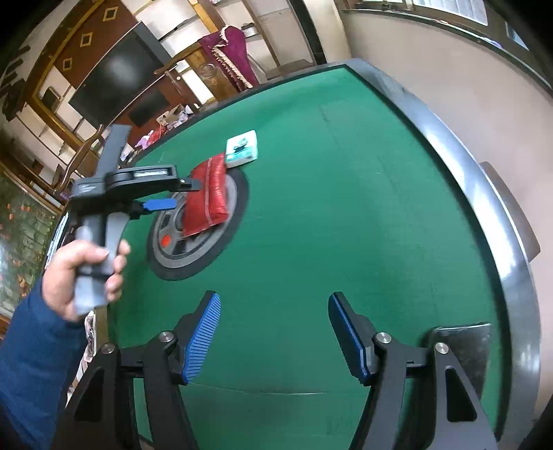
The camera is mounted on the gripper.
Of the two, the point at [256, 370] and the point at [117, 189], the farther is the point at [256, 370].
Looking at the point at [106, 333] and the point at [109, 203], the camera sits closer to the point at [109, 203].
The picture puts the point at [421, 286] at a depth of 165 millimetres.
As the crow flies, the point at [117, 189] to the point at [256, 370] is 232 millimetres.
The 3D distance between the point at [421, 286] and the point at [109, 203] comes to 322 millimetres.
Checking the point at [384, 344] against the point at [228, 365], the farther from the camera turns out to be the point at [228, 365].
